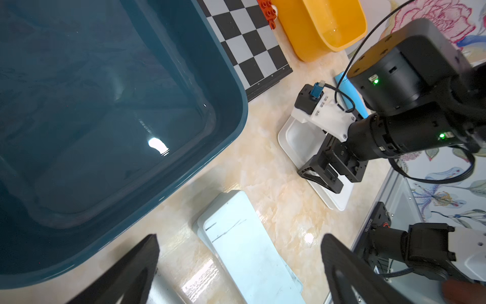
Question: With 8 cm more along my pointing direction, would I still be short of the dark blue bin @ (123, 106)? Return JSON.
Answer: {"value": true}

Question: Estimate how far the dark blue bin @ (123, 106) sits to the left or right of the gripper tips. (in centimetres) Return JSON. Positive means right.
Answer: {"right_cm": -13.8}

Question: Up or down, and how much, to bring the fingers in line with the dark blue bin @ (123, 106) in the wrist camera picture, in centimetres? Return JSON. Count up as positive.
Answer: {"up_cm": 3.9}

